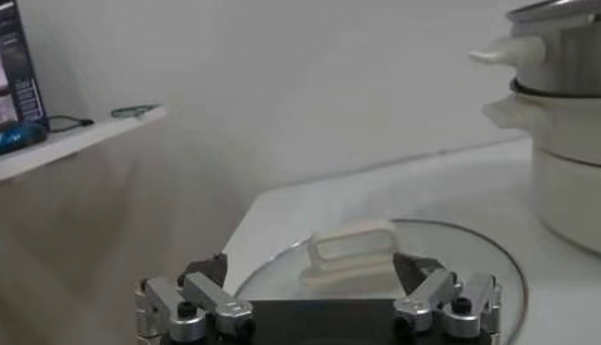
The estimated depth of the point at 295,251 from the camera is 52.7 centimeters.
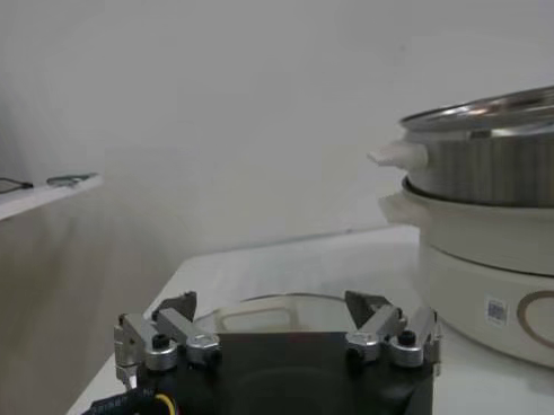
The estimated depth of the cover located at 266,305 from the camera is 38.8 centimeters.
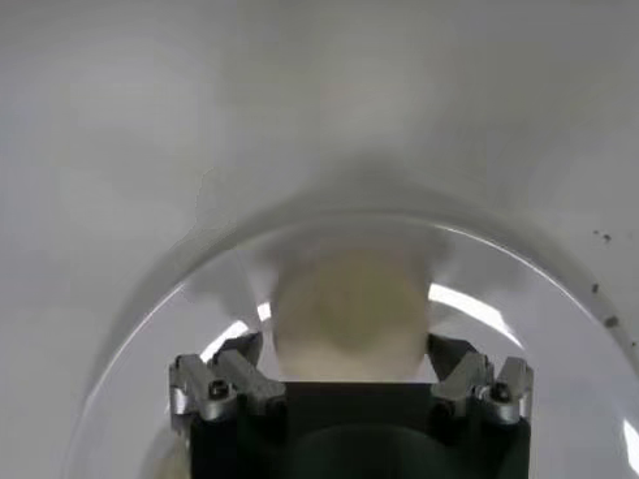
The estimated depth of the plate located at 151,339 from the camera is 22.8 centimeters.
